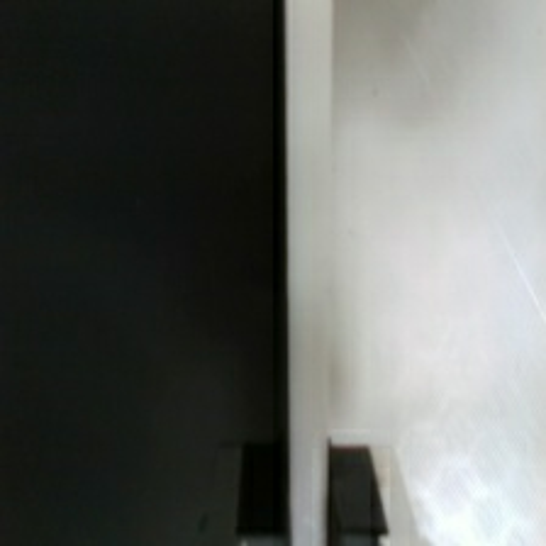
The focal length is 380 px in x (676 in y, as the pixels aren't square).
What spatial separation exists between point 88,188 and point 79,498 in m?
0.05

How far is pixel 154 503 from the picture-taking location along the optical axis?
0.11 m

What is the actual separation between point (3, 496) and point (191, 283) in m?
0.07

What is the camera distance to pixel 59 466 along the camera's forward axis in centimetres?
11.1

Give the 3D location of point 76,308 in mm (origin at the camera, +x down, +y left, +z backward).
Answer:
(6, 53, -103)

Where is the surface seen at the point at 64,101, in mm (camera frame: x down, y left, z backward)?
(-23, 52, -94)

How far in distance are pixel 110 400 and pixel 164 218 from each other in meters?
0.03

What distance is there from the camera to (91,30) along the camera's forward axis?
91 mm

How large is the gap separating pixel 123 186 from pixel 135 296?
16mm

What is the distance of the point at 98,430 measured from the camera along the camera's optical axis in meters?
0.11

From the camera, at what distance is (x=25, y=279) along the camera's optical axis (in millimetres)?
102

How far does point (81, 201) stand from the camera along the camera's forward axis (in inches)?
3.88

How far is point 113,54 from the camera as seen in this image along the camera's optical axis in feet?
0.30

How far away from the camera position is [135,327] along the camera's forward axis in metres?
0.10

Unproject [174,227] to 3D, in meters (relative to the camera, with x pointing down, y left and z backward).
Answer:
(-0.006, 0.026, -0.098)

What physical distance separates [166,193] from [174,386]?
0.03 metres

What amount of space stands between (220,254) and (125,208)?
25 mm

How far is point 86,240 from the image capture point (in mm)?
100
